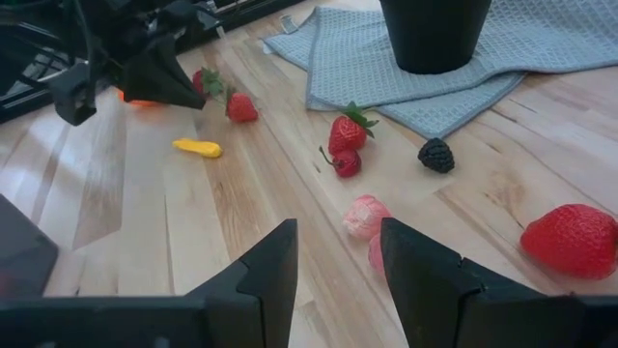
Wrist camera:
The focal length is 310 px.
Which sits closer to the camera, the large strawberry at (570, 240) or the point at (292, 199), in this frame?
=> In this photo, of the large strawberry at (570, 240) and the point at (292, 199), the one closer to the camera is the large strawberry at (570, 240).
How far is the large strawberry at (570, 240) from the point at (292, 199)?
=> Between the large strawberry at (570, 240) and the point at (292, 199), the distance is 17.9 cm.
The point at (531, 41) further away than the dark berry at (435, 155)?
=> yes
Please report the distance between the lens and the point at (548, 42).
=> In this image, the depth of the point at (548, 42) is roughly 31.4 cm.
Camera-to-point at (93, 70) range?
=> The distance between the lens and the point at (93, 70) is 27.3 cm.
Work out which of the point at (290, 186) and the point at (151, 148) is closer to the camera.
=> Looking at the point at (290, 186) and the point at (151, 148), what sits nearer the lens is the point at (290, 186).
Using depth, how far is the point at (548, 42) from the dark berry at (435, 155)?
=> The dark berry at (435, 155) lies at a distance from the point at (548, 42) of about 20.7 cm.
